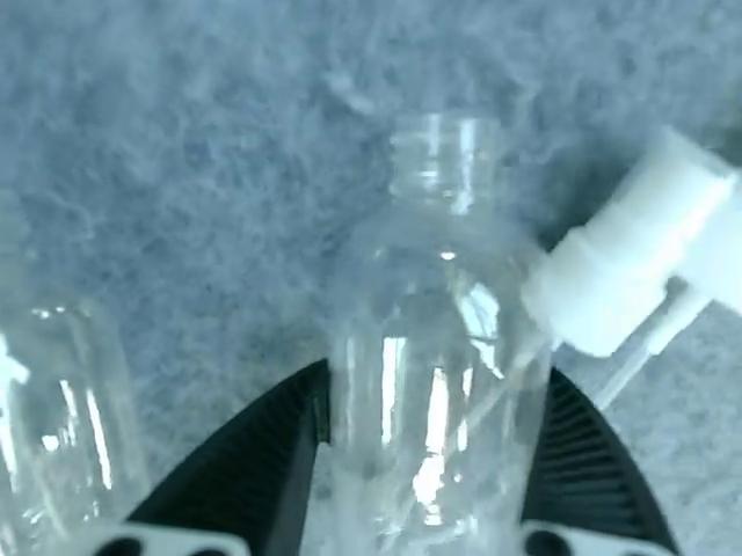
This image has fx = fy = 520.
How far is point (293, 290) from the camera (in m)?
0.12
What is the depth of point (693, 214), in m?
0.09
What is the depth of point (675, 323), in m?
0.12
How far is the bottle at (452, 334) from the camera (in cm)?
11.0
